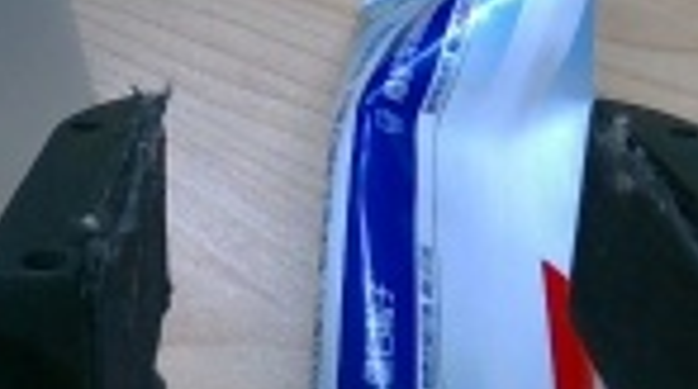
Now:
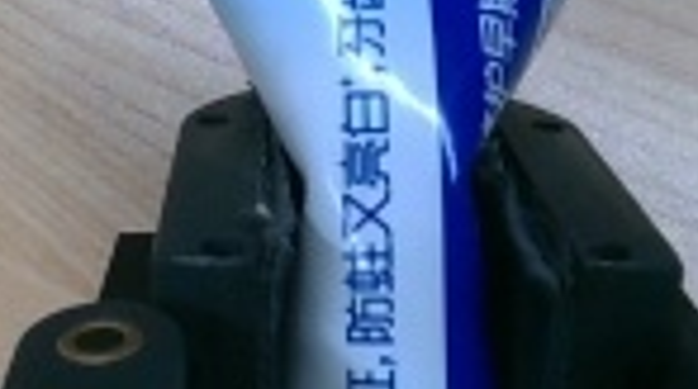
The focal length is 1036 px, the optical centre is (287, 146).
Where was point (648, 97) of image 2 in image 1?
hidden
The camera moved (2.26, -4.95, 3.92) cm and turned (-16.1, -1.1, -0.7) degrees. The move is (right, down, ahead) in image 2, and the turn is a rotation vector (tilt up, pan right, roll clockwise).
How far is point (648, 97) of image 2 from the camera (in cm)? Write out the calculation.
In image 1: hidden, so can't triangulate
Estimated depth ≈ 15.1 cm
